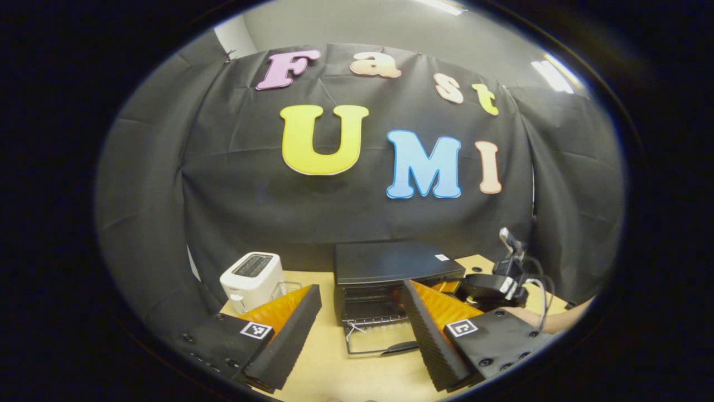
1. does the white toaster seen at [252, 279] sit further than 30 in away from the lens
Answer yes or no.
no
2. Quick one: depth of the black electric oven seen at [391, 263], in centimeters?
Somewhere near 45.5 cm.
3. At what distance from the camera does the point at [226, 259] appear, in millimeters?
The point at [226, 259] sits about 650 mm away.
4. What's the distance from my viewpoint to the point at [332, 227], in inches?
Around 27.3 in.
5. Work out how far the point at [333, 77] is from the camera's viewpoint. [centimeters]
About 59.8 cm.
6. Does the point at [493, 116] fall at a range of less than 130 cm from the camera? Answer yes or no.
yes
